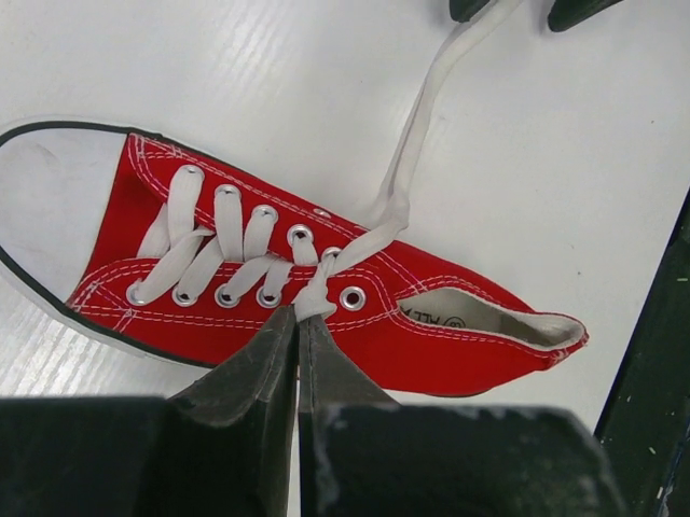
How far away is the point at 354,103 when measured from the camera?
247mm

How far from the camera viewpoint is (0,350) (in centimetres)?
18.3

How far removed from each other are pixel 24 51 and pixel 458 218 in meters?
0.22

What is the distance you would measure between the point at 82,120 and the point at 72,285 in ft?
0.26

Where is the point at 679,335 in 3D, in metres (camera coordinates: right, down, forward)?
(0.225, 0.052, 0.325)

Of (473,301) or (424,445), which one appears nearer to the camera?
(424,445)

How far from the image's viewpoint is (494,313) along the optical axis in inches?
7.87

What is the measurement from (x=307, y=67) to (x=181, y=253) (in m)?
0.13

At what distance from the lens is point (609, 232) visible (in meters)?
0.31

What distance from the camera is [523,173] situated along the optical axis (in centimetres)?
28.5

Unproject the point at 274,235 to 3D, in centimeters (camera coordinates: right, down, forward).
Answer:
(-2.7, -0.9, 17.3)

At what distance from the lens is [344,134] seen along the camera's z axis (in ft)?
0.80

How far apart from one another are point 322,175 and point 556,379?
18.7 centimetres

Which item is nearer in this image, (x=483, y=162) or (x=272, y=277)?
(x=272, y=277)

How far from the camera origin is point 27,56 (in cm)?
19.1

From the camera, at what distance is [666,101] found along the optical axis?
0.33m

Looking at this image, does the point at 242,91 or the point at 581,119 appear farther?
the point at 581,119
